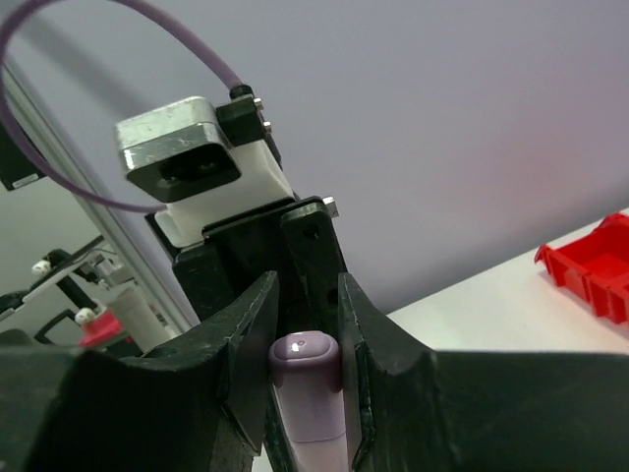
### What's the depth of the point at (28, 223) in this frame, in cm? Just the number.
181.5

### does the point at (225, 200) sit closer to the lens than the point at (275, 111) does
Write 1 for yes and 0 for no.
1

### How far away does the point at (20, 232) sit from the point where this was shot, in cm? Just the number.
182.7

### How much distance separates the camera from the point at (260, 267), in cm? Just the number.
18.7

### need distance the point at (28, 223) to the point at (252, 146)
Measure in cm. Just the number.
214.1

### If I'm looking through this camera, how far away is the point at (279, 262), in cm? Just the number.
18.7

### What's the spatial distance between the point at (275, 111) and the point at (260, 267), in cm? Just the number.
52.9

